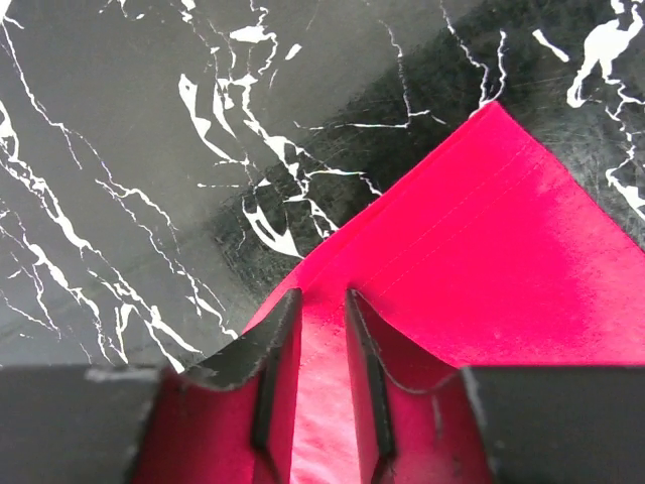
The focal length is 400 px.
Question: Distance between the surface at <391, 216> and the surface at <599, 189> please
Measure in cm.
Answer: 5.9 centimeters

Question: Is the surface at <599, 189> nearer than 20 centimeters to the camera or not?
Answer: yes

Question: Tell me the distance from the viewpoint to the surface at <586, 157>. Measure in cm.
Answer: 10.8 centimeters

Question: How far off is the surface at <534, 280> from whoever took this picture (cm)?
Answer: 12.1 centimeters

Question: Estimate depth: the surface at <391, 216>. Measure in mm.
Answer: 130 millimeters

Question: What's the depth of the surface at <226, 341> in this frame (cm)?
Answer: 18.5 centimeters

